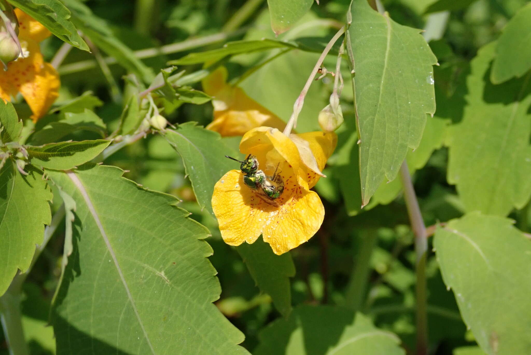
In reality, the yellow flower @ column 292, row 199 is 0.8 inches wide.
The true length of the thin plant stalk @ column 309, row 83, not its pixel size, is 0.9 inches.
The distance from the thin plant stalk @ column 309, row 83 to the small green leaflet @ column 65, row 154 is 1.8 inches.
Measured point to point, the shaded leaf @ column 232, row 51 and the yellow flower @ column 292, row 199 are 1.5 inches apart.
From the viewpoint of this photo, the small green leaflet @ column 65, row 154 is 5.2 inches away.
